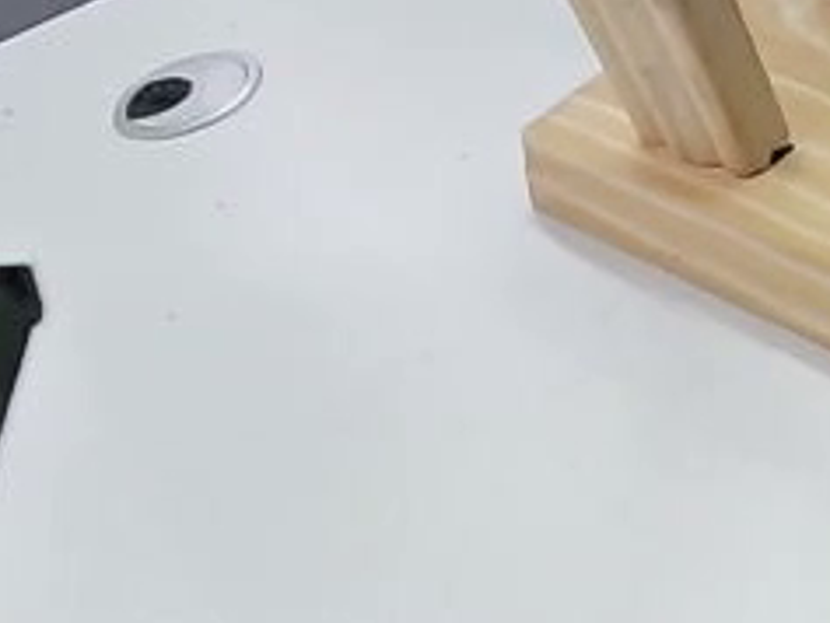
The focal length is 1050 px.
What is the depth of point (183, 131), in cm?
39.1
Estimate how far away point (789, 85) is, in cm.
28.5
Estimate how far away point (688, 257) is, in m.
0.269
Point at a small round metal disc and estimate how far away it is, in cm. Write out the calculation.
Position in the image: (194, 92)
Edges: (116, 125), (259, 68)
Size in pixels = √((259 − 116)² + (125 − 68)²) = 154 px
Actual size ≈ 5.9 cm
Depth = focal length × actual size / size in pixels = 1050 × 5.9 / 154 = 40.2 cm
